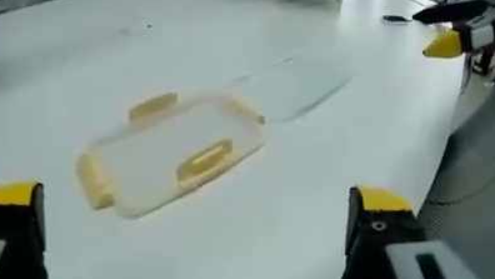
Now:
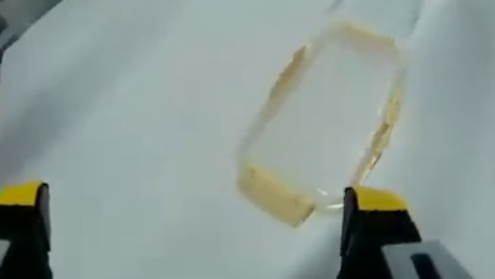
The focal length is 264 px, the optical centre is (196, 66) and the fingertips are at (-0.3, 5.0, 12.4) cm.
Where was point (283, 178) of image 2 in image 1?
[106, 173]
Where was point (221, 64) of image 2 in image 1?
[123, 89]
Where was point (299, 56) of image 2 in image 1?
[164, 99]
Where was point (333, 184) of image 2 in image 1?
[135, 193]
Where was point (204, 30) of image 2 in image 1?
[132, 63]
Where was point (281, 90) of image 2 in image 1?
[141, 118]
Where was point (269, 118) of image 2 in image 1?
[127, 135]
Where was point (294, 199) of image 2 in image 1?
[100, 186]
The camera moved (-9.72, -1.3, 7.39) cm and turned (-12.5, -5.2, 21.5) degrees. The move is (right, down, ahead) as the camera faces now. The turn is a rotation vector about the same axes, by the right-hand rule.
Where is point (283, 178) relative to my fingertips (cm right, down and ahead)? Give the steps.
In image 1: (106, 173)
Lens distortion: too large to triangulate
Estimated depth ≈ 18.4 cm
Right of the camera ≈ 6.7 cm
Down from the camera ≈ 8.7 cm
Offset = (right, down, depth) − fingertips = (6.7, 8.7, 18.4) − (-0.3, 5.0, 12.4) = (7.0, 3.7, 6.0) cm
Is that point where the fingertips would close? no
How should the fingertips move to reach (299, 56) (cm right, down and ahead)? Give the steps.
In image 1: (164, 99)
Lens distortion: small
Without the rotation = (164, 99) rotated by (12.5, 5.2, -21.5) degrees = (191, 47)
Disparity in x = 191 − 299 = -108 px
Pixels from centre = 191 − 196 = -5 px
Depth = (focal length × move right − pixels from centre × move ahead) / disparity = (264 × (-9.72) − (-5) × 7.39) / (-108) = (-2566.08 − (-36.95)) / (-108) = -2529.13 / (-108) = 23.4 cm
Right of the camera ≈ 9.6 cm
Down from the camera ≈ -0.9 cm
Offset = (right, down, depth) − fingertips = (9.6, -0.9, 23.4) − (-0.3, 5.0, 12.4) = (9.9, -5.9, 11.0) cm
Is that point where the fingertips would close? no
